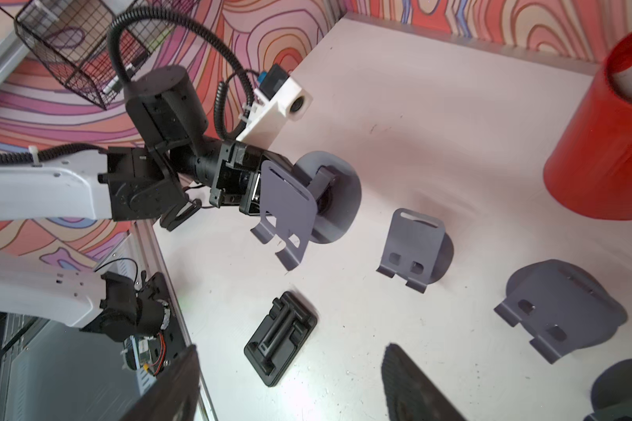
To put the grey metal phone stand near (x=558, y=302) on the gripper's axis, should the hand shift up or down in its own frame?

down

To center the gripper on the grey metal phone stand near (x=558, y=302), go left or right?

right

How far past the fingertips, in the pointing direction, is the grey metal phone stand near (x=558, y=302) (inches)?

~5 in

